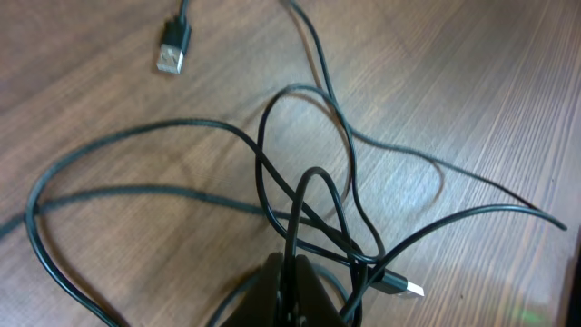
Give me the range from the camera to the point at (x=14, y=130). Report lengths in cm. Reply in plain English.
About 13.3 cm.
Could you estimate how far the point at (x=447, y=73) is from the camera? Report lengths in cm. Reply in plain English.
29.8 cm.
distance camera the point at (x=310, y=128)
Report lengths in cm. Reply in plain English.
The camera is 21.0 cm from the point at (x=310, y=128).
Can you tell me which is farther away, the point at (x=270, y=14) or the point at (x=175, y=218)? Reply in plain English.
The point at (x=270, y=14).
